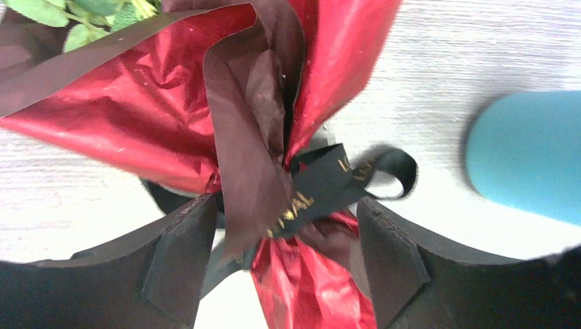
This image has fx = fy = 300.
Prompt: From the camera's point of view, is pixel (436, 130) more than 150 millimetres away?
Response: Yes.

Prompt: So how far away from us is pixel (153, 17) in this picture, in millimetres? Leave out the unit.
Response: 143

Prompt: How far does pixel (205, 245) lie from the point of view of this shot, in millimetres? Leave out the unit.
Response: 128

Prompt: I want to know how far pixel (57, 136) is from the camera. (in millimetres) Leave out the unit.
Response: 149

